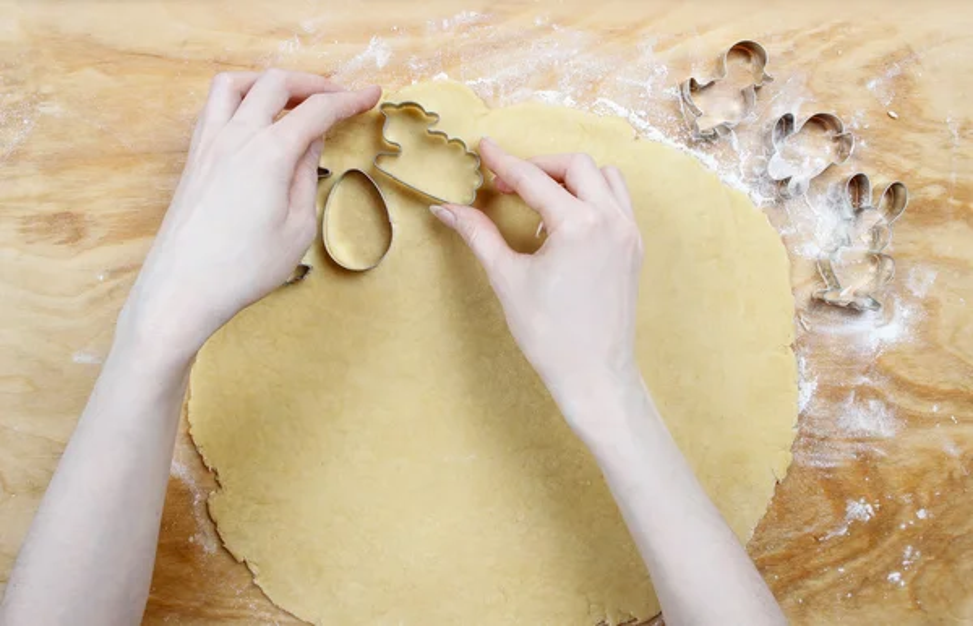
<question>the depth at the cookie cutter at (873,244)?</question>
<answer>About 57.4 cm from the camera.</answer>
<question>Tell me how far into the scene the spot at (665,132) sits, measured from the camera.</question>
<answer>Depth: 57.6 cm.</answer>
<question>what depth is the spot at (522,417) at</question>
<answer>Estimated at 53.9 cm.</answer>
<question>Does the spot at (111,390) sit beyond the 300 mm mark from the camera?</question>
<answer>yes</answer>
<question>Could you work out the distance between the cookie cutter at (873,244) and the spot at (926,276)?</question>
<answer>About 3.7 cm, straight-line.</answer>
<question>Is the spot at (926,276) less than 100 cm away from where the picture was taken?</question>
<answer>yes</answer>
